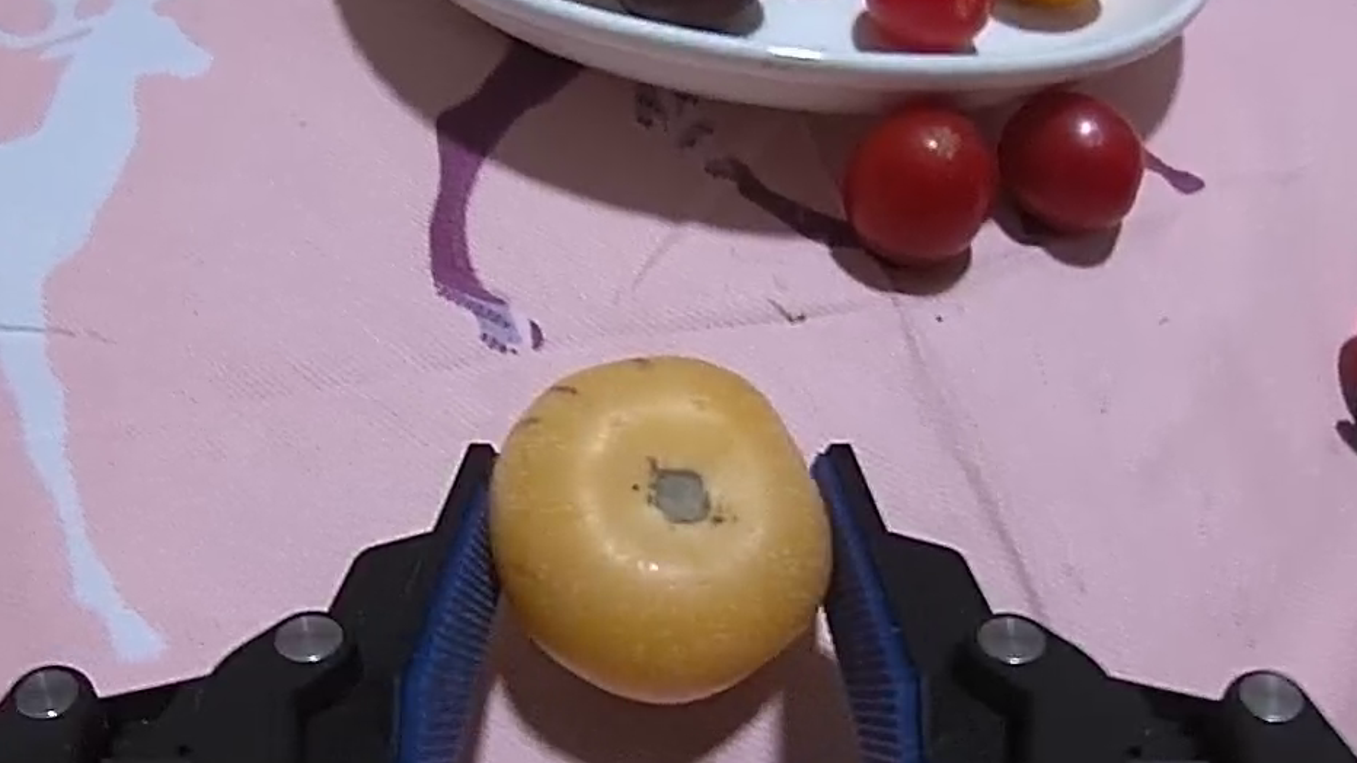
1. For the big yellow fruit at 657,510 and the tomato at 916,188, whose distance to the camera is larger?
the tomato
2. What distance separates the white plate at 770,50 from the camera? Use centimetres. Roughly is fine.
around 15 centimetres
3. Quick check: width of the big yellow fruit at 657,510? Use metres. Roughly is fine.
around 0.04 metres
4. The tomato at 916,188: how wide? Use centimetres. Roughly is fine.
around 3 centimetres
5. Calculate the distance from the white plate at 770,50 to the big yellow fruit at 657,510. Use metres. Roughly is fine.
around 0.09 metres
